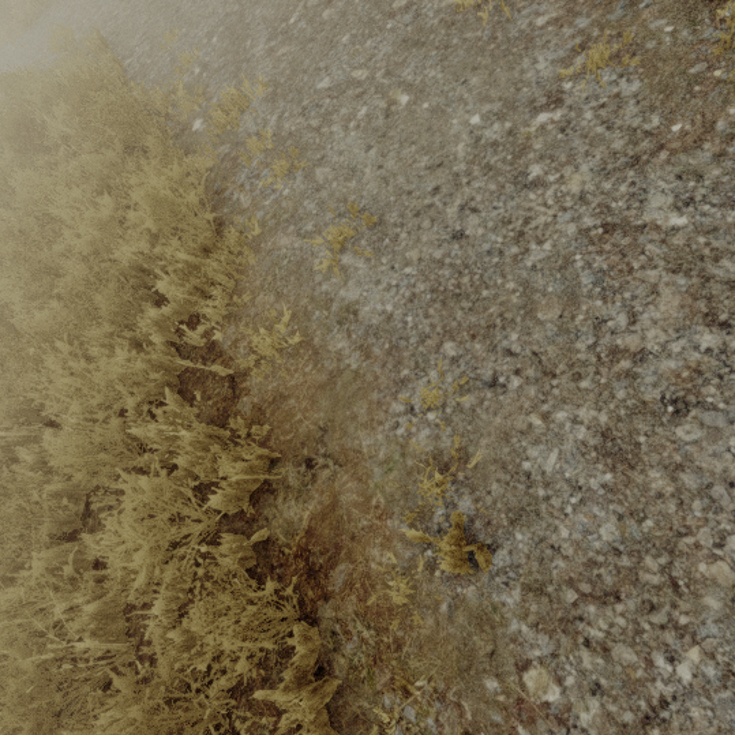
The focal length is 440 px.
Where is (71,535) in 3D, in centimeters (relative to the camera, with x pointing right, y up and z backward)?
(-241, -138, -372)

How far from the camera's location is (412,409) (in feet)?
8.13

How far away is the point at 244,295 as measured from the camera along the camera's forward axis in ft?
11.5

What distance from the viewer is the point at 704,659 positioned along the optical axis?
1.51 metres

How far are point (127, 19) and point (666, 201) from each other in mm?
9235

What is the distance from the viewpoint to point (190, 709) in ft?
8.12

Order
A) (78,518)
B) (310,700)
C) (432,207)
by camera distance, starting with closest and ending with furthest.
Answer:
(310,700) < (432,207) < (78,518)

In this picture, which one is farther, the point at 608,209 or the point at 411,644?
the point at 608,209

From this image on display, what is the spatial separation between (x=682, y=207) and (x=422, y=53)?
8.11 feet

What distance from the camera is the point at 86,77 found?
597cm

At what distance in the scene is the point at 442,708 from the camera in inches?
75.0

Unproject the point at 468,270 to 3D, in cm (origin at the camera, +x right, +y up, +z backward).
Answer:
(61, 58, -259)

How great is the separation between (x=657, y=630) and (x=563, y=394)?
102cm

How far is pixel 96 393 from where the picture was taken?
338cm

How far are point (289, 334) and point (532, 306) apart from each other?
5.57 feet

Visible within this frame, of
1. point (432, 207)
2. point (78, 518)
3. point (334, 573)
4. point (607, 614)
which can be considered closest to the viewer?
point (607, 614)

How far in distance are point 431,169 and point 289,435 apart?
205 cm

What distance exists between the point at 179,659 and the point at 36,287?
4.14 metres

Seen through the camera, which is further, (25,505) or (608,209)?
(25,505)

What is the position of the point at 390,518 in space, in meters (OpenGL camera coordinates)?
(0.13, -0.81, -2.33)

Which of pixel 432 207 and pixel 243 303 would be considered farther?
pixel 243 303

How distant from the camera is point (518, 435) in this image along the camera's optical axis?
6.96ft

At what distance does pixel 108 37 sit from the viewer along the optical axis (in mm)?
7861
